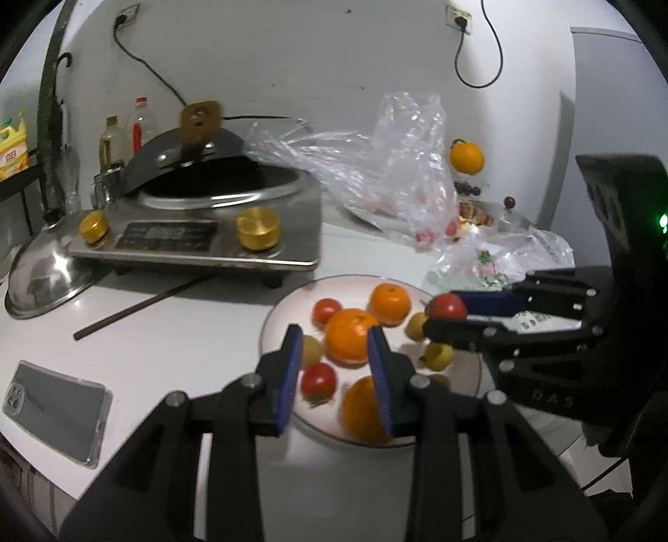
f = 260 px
Query: Give me the range from the camera to the surface at (451, 146).
[A] 270 cm
[B] 131 cm
[C] 64 cm
[D] 555 cm
Result: C
Query: Is the distance from the camera to the surface at (157, 172) smaller than the distance from the camera to the surface at (360, 460)?
[A] Yes
[B] No
Result: B
Query: So how far away from us is the surface at (320, 324) in this picture?
[A] 3 cm
[B] 6 cm
[C] 22 cm
[D] 12 cm
Result: C
Query: What's the spatial distance between the surface at (507, 383) and the surface at (157, 172)?
[A] 22 cm
[B] 11 cm
[C] 44 cm
Result: C
Query: Please determine how far apart the surface at (319, 335) and the surface at (451, 146) are.
[A] 70 cm
[B] 35 cm
[C] 17 cm
[D] 9 cm
Result: A
